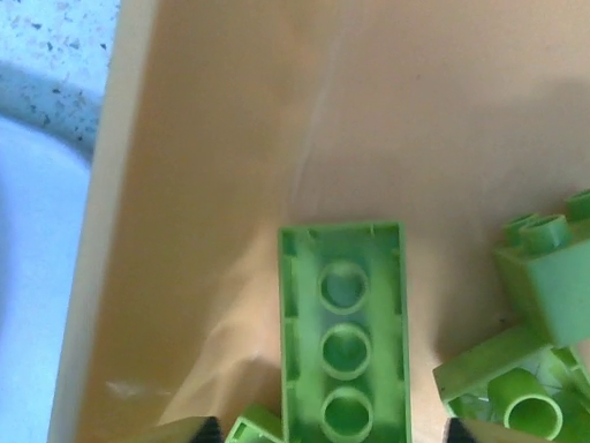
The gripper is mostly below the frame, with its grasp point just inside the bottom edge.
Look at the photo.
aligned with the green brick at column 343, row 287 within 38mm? yep
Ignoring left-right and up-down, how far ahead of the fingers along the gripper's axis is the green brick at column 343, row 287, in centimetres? 2.6cm forward.
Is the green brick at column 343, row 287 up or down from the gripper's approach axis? Up.
